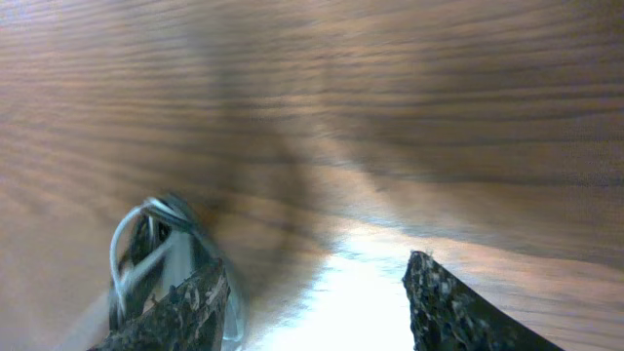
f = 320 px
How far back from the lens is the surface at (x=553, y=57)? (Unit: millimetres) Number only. 132
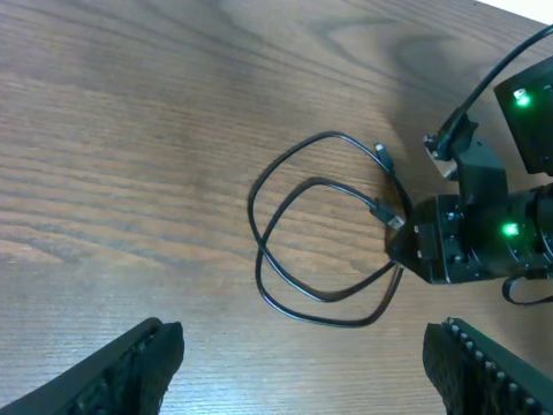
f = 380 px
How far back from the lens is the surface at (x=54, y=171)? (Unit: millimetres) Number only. 303
